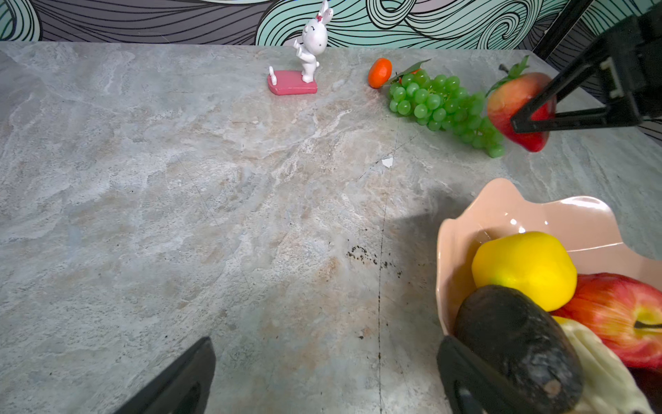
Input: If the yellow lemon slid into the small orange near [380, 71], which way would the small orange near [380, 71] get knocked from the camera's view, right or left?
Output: left
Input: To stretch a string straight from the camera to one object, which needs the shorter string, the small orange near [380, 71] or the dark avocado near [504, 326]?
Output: the dark avocado
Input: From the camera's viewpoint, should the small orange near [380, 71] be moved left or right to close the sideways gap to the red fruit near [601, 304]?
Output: right
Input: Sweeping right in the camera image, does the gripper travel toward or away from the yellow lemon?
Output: toward
